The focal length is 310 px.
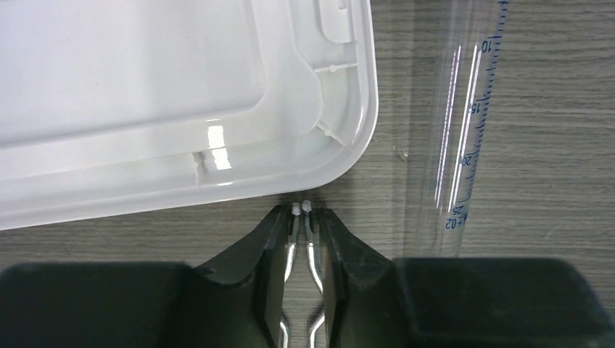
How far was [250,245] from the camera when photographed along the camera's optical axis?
9.4 cm

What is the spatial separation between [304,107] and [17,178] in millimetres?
130

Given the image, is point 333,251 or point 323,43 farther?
point 323,43

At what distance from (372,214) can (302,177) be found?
0.044 m

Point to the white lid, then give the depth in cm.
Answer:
(145, 87), 12.7 cm

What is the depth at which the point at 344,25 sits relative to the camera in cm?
11.3

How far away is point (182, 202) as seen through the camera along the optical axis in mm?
131

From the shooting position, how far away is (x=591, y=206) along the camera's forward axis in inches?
5.88

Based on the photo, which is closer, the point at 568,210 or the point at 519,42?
the point at 519,42

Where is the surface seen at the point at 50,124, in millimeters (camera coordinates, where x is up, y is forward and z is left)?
(21, 132, 110)

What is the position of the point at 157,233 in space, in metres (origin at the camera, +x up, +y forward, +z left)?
(-0.030, 0.155, 0.075)

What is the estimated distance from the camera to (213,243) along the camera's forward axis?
6.16 inches

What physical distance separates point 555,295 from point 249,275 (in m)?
0.052

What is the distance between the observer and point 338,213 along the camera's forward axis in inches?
5.94

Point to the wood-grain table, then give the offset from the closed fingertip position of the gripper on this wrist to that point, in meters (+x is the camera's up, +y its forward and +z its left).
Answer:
(551, 181), offset (0.015, -0.004, -0.118)

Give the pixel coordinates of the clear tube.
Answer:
(464, 130)

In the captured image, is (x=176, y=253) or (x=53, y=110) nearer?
(x=53, y=110)

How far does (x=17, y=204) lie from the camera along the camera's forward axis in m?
0.138

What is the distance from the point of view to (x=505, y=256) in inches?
6.24

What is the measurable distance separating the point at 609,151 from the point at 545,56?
0.056 m
